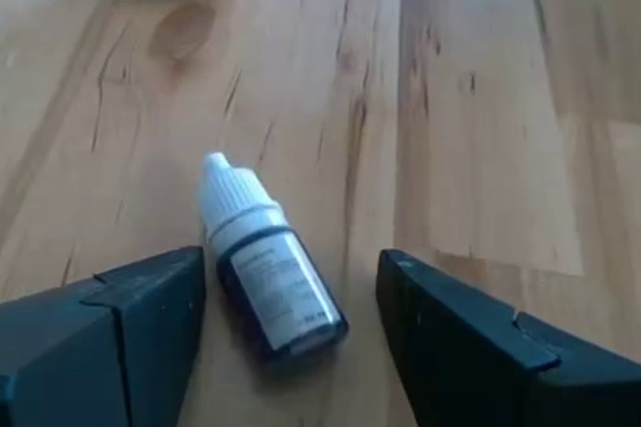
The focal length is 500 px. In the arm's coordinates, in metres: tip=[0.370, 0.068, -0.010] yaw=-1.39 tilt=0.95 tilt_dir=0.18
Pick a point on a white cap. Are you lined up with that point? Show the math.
White cap: pixel (238, 197)
Where the gripper would land, going straight down: (298, 268)
Offset right in the picture ≈ -0.012 m
Offset up in the picture ≈ 0.010 m
Picture right, in the arm's axes = (cos(yaw), sin(yaw)) = (cos(-1.39), sin(-1.39)) = (0.180, -0.984)
Picture up, in the arm's axes = (-sin(yaw), cos(yaw)) = (0.984, 0.180)
Move = offset right × picture right + offset up × picture up = -0.012 × (0.180, -0.984) + 0.010 × (0.984, 0.180) = (0.008, 0.014) m
Goal = tip + move = (0.370, 0.068) + (0.008, 0.014) = (0.378, 0.082) m
Length of the move = √(0.008² + 0.014²) = 0.016 m
Lined up (within 0.02 m)? 0.016 < 0.02, so yes
